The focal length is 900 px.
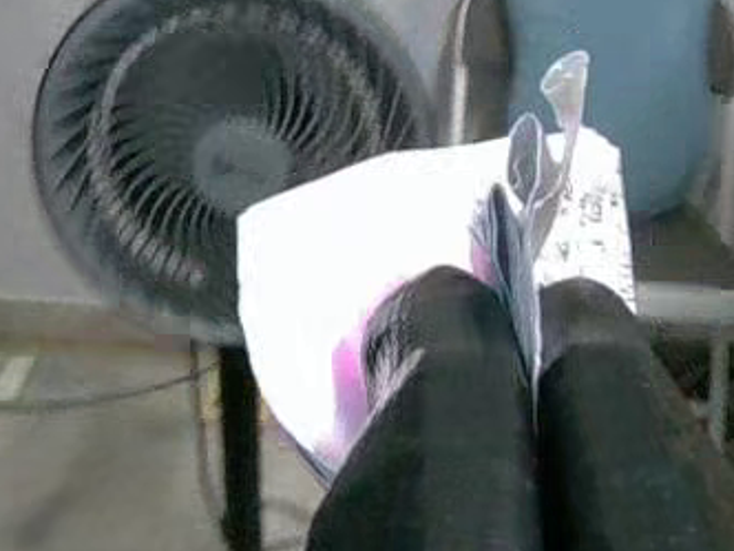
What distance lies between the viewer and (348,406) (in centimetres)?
11.1

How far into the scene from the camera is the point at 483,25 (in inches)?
48.81

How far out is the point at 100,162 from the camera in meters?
0.608

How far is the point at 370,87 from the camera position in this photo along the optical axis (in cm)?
60.9

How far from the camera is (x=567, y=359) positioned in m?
0.076

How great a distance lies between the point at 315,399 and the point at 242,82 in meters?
0.513

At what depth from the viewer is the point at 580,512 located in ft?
0.200

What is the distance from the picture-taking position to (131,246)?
63.3cm

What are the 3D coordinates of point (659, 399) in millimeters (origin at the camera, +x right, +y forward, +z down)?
(23, 69, 10)

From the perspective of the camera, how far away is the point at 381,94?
0.611m

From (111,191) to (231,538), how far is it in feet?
1.302

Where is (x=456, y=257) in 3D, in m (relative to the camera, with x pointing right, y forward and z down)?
(0.012, 0.115, -0.002)

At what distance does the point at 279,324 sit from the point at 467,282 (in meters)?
0.035

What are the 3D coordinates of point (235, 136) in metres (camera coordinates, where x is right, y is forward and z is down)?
(-0.087, 0.603, -0.092)

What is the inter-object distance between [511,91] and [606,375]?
1.199 m

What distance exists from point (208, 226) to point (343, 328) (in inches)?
20.77

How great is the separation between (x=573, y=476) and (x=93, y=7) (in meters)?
0.564

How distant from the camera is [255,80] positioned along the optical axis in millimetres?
601
